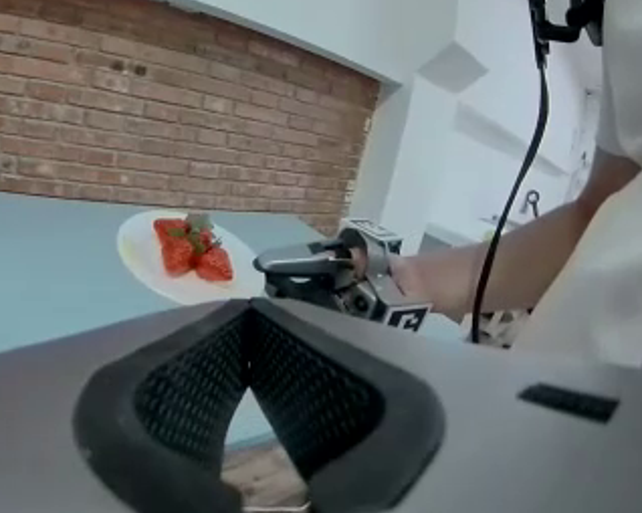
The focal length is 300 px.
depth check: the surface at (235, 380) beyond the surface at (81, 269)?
No.
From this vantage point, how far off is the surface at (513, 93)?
Approximately 1964 mm.
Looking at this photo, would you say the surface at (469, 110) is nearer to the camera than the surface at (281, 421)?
No.
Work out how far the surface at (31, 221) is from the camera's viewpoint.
Approximately 557 mm.
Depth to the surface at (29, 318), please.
Approximately 370 mm.
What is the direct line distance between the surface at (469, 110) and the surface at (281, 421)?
Approximately 2024 mm.
